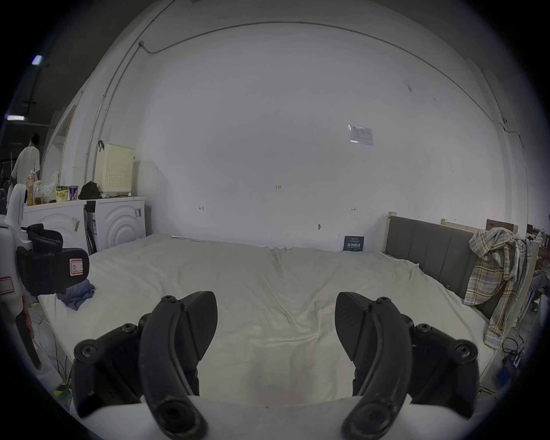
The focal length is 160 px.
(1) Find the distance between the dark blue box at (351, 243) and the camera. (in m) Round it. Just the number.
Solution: 1.23
